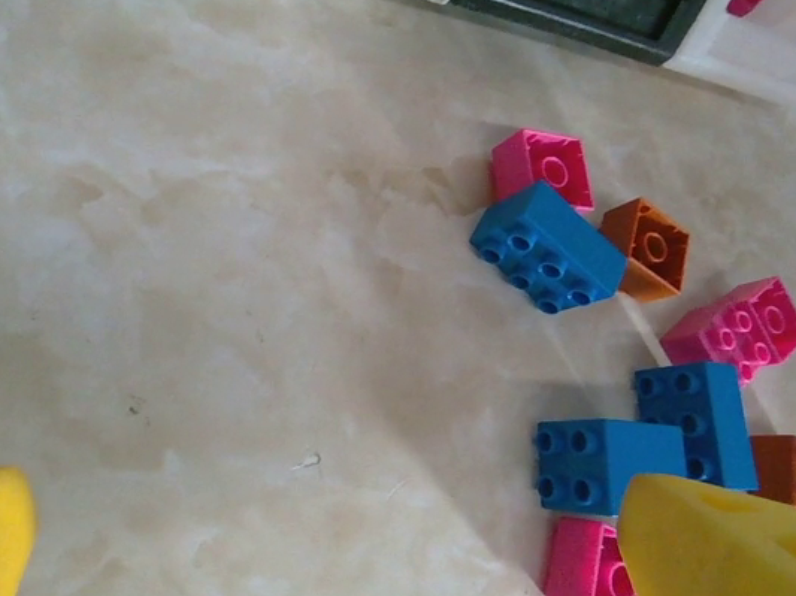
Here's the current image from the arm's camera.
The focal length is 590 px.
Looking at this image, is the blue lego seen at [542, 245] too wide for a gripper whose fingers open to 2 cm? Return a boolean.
True
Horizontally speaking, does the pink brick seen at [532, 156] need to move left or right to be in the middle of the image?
Left
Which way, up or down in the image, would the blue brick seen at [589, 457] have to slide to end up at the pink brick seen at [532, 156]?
Up
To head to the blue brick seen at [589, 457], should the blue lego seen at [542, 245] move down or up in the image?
Down
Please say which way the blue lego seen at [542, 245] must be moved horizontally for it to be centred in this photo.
Left
